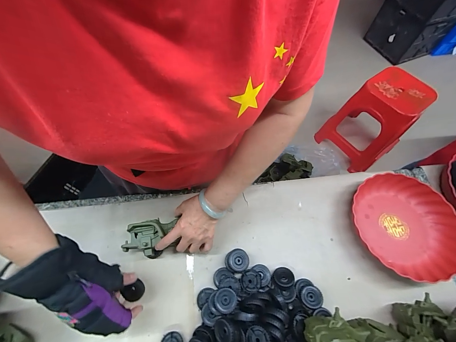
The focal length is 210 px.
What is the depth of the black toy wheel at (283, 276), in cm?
46.2
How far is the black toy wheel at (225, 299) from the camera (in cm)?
41.1
